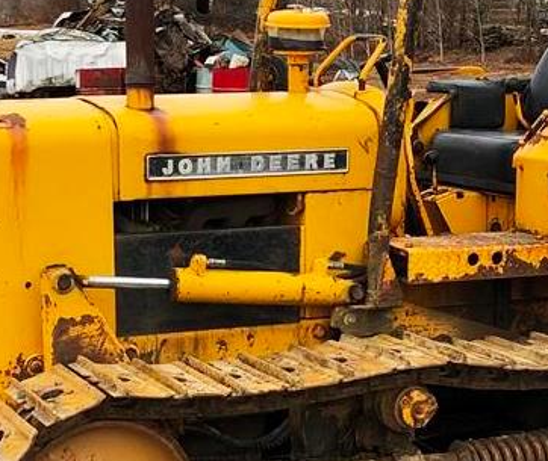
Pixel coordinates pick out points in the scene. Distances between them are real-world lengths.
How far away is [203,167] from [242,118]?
0.25 meters

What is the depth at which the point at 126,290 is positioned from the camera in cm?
490

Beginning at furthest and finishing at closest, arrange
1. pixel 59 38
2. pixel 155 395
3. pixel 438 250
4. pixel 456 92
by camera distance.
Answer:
pixel 59 38 → pixel 456 92 → pixel 438 250 → pixel 155 395

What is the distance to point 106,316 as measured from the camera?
4.84 m

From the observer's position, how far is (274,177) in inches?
199

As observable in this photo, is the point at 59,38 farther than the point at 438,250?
Yes

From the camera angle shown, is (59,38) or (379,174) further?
(59,38)

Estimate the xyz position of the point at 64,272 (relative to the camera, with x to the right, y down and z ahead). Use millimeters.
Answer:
(-737, 149, 4704)

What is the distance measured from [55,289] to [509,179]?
1998 mm

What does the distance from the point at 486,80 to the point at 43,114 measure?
247cm

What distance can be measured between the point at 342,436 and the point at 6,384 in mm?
1241

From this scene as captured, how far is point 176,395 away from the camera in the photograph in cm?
430

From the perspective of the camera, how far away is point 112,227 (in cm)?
482

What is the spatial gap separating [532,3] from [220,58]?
17.8 meters

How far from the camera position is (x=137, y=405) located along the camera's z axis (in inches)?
170

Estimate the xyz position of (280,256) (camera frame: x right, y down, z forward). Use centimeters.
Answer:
(2, 10, 512)

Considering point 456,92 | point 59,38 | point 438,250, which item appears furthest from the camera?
point 59,38

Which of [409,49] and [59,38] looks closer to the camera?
[409,49]

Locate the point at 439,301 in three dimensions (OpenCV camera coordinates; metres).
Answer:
(0.65, 0.28, 5.37)

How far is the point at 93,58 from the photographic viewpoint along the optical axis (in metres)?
21.8

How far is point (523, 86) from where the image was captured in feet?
20.8

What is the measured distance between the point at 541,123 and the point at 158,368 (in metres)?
1.93

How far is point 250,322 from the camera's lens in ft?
16.8
